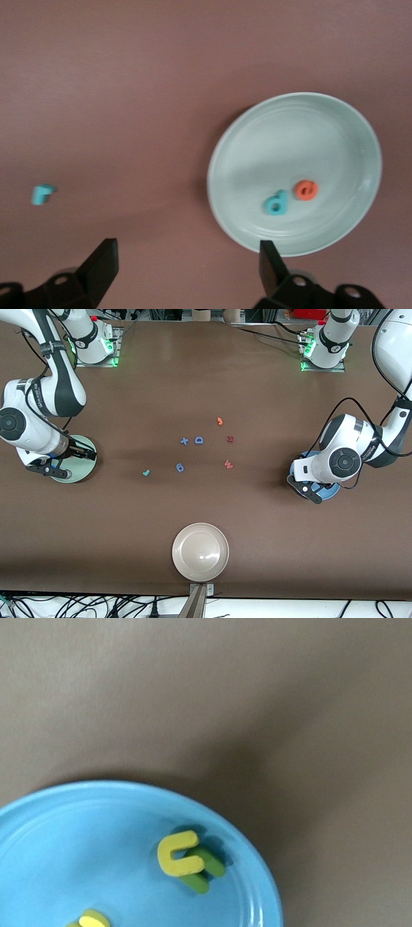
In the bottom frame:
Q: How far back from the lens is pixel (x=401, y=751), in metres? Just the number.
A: 0.233
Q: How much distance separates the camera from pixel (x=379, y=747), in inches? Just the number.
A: 9.1
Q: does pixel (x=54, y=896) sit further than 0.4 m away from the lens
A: no
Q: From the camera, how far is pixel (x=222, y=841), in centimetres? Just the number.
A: 21.8
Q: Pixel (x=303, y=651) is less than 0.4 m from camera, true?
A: yes
